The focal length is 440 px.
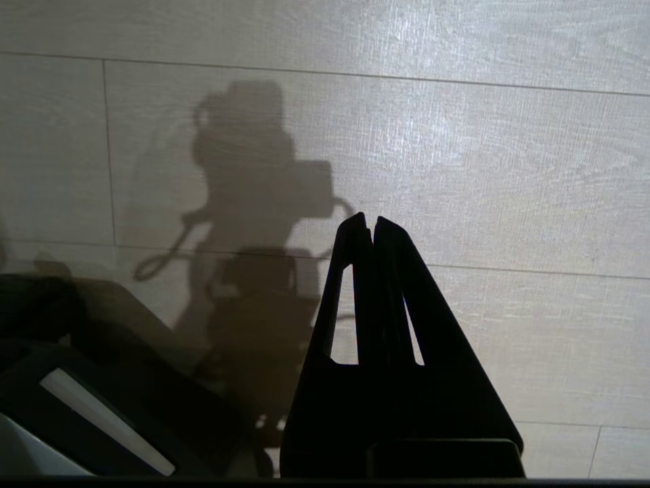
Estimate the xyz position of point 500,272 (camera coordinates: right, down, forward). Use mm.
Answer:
(194, 31, 479)

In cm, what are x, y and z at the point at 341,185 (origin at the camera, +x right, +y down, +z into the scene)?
(1.7, -6.2, 46.6)

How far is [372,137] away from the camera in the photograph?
0.45 meters

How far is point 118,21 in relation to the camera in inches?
17.19

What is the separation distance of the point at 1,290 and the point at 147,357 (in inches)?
6.66

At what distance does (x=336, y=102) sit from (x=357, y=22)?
78mm

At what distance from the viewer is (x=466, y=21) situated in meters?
0.42

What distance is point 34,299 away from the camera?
1.395ft

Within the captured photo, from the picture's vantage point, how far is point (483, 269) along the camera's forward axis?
47.9cm

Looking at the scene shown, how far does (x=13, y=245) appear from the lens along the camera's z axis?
498mm

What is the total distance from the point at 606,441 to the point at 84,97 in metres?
0.71

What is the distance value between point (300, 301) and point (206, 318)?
11.2 centimetres

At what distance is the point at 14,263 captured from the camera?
1.651 feet

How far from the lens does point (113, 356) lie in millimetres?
527

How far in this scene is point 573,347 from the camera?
495 millimetres

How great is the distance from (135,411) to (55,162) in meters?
0.29

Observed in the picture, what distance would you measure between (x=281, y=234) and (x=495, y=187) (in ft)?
0.77

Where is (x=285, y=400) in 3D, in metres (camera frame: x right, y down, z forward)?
(-0.048, 0.189, 0.531)
